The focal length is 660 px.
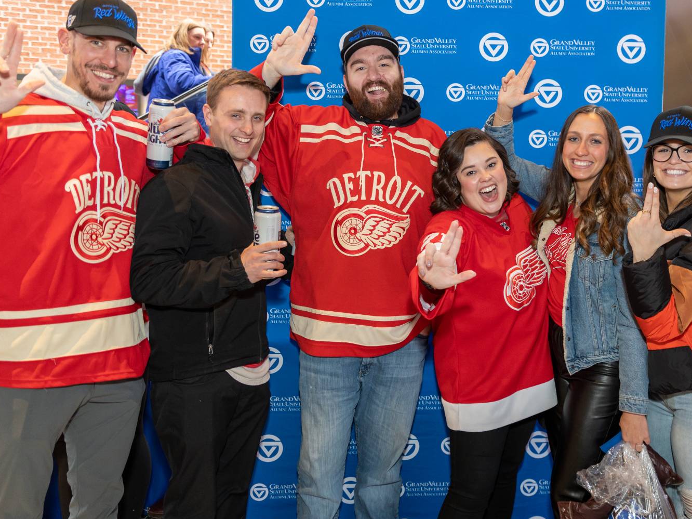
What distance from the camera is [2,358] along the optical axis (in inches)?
76.5

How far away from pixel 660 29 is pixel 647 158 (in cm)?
84

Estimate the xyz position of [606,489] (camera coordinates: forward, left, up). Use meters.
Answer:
(2.04, -0.81, -0.72)

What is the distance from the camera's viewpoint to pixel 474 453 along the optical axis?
7.12 feet

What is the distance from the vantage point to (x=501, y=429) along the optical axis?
2179mm

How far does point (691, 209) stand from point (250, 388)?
1.49m

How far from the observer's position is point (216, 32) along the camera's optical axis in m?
10.2

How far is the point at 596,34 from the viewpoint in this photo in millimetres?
2653

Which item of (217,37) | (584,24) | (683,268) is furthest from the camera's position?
(217,37)

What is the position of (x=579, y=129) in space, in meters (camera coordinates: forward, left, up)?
(2.21, -0.81, 0.45)

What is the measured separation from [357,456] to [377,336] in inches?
23.4

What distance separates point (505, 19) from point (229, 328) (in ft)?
5.53

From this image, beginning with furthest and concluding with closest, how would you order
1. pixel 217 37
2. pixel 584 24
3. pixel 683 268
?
1. pixel 217 37
2. pixel 584 24
3. pixel 683 268

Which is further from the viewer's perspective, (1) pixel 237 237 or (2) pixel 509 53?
(2) pixel 509 53

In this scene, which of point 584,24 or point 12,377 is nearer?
point 12,377

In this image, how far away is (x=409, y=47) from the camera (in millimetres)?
2697

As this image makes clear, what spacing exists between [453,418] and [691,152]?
44.8 inches

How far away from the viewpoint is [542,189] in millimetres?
2506

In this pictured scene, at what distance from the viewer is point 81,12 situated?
198 cm

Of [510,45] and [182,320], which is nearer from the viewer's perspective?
[182,320]

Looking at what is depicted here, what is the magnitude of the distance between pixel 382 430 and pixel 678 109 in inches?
58.9

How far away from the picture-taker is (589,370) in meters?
2.16

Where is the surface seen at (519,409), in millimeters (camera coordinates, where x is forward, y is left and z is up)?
(2176, -576, -496)
